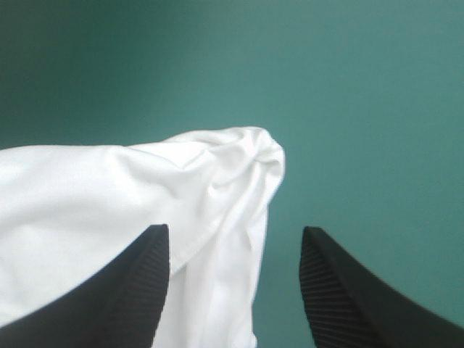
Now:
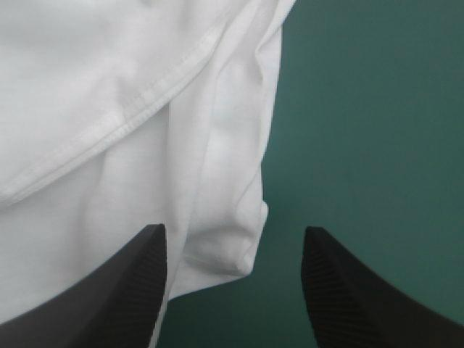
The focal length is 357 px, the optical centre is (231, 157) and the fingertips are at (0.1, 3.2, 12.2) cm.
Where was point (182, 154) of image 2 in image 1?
[194, 304]
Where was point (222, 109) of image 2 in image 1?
[223, 268]
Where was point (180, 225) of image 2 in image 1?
out of view
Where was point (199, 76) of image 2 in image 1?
[207, 247]
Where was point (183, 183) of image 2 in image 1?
[194, 327]
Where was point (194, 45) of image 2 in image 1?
[204, 228]
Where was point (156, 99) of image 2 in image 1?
[178, 264]
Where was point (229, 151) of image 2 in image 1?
[228, 299]
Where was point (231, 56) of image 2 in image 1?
[230, 232]
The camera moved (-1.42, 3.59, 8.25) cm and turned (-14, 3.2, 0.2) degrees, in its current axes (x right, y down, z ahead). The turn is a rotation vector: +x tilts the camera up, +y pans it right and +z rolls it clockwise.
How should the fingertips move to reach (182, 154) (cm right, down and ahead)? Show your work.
Match in image 1: (194, 304)
Lens distortion: small
Without the rotation = (194, 304) rotated by (14, -3.2, -0.2) degrees = (177, 210)
Disparity in y = 210 - 154 = 56 px
Pixels from centre = 210 - 157 = 53 px
Depth = (focal length × move down - pixels from centre × move ahead) / disparity = (357 × 3.59 - 53 × 8.25) / 56 = (1281.63 - 437.25) / 56 = 844.38 / 56 = 15.1 cm
Right of the camera = (x - centre x) × depth / focal length = (182 - 231) × 15.1 / 357 = -2.1 cm
Down from the camera = (y - centre y) × depth / focal length = (154 - 157) × 15.1 / 357 = -0.1 cm
Offset = (right, down, depth) - fingertips = (-2.1, -0.1, 15.1) - (0.1, 3.2, 12.2) = (-2.2, -3.3, 2.9) cm
Between the fingers? no
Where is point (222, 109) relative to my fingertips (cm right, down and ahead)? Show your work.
Match in image 1: (223, 268)
Lens distortion: small
Without the rotation = (223, 268) rotated by (14, -3.2, -0.2) degrees = (204, 178)
Disparity in y = 178 - 109 = 69 px
Pixels from centre = 178 - 157 = 21 px
Depth = (focal length × move down - pixels from centre × move ahead) / disparity = (357 × 3.59 - 21 × 8.25) / 69 = (1281.63 - 173.25) / 69 = 1108.38 / 69 = 16.1 cm
Right of the camera = (x - centre x) × depth / focal length = (222 - 231) × 16.1 / 357 = -0.4 cm
Down from the camera = (y - centre y) × depth / focal length = (109 - 157) × 16.1 / 357 = -2.2 cm
Offset = (right, down, depth) - fingertips = (-0.4, -2.2, 16.1) - (0.1, 3.2, 12.2) = (-0.5, -5.4, 3.9) cm
Between the fingers? no
